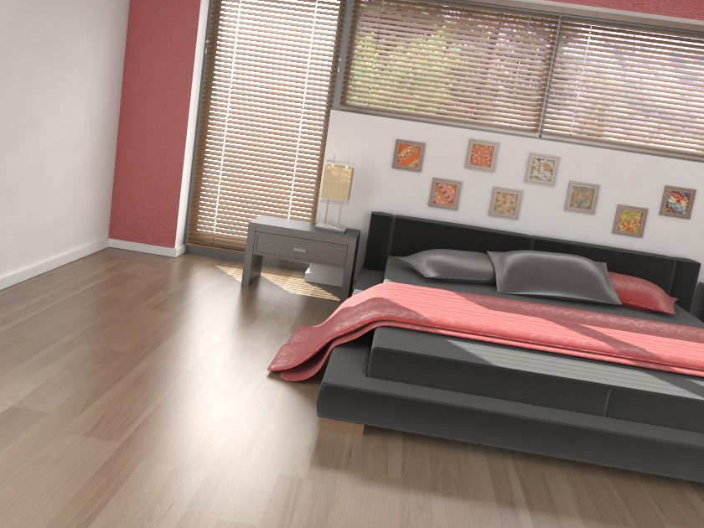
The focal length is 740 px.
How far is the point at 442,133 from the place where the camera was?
4977mm

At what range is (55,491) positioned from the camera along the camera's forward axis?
2.14 metres

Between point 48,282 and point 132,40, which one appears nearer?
point 48,282

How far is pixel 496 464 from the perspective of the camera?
9.02ft

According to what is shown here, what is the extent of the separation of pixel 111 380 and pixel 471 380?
1.43 metres

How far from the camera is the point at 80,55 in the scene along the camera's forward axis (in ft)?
14.7

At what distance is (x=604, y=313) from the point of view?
413 cm

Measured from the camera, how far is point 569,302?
429 centimetres

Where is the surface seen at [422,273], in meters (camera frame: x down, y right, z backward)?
(0.05, 0.41, -4.27)

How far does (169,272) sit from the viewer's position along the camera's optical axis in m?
4.89

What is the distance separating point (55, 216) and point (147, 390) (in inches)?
79.5

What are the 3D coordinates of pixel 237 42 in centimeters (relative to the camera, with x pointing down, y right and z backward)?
(-158, -82, -525)

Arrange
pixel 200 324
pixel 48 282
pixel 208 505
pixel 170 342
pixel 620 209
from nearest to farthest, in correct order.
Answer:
pixel 208 505, pixel 170 342, pixel 200 324, pixel 48 282, pixel 620 209

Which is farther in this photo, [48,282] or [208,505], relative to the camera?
[48,282]

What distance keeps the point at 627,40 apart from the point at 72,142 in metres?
3.75

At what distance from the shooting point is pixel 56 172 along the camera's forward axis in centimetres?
442

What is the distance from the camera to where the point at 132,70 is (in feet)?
16.9

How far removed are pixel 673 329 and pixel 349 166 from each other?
2302 mm

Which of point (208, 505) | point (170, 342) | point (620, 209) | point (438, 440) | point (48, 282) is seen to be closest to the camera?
point (208, 505)

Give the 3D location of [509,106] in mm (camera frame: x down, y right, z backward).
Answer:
(-1104, 1103, -5180)

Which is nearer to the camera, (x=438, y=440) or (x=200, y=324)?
(x=438, y=440)

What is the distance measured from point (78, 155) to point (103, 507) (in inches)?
122

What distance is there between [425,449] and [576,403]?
61cm
